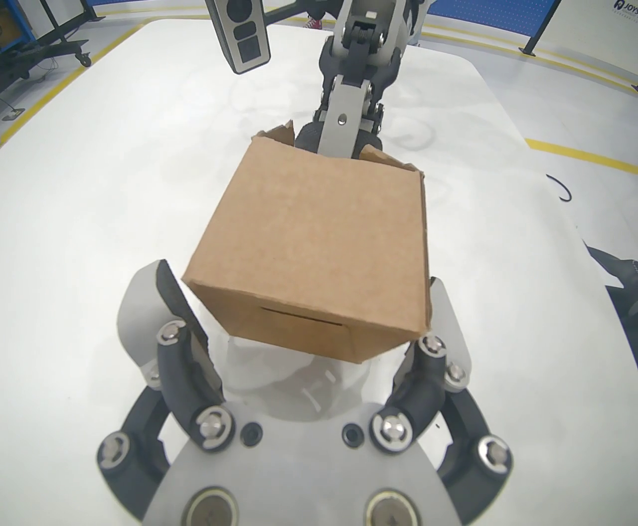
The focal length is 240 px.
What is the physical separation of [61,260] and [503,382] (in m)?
0.314

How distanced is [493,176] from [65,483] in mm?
408

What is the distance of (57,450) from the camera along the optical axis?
110 mm

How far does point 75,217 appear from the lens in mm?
181

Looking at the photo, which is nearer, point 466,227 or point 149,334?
point 149,334

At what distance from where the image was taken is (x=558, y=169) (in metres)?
1.201

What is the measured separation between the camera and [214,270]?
80 mm

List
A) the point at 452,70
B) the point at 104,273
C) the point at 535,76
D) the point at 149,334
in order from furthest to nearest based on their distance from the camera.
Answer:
the point at 535,76, the point at 452,70, the point at 104,273, the point at 149,334

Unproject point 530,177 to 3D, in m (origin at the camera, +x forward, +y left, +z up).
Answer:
(0.249, -0.250, 0.100)

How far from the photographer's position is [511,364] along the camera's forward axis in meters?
0.150

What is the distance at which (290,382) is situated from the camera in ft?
0.449

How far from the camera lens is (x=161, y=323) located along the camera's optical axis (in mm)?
84

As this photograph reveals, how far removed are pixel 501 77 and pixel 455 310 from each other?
2600 millimetres

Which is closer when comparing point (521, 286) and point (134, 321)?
point (134, 321)

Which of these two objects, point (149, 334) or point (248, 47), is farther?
point (248, 47)

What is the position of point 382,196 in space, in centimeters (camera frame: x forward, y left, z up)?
(9.9, -3.2, 3.0)

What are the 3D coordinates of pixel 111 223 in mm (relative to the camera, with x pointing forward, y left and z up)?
(181, 151, 34)

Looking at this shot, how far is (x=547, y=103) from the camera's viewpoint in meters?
1.565

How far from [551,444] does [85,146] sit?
17.45 inches

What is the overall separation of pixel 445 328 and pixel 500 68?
2860 millimetres

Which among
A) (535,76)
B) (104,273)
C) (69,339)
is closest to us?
(69,339)

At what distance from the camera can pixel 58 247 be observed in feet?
0.549

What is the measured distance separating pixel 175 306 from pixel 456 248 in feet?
0.671
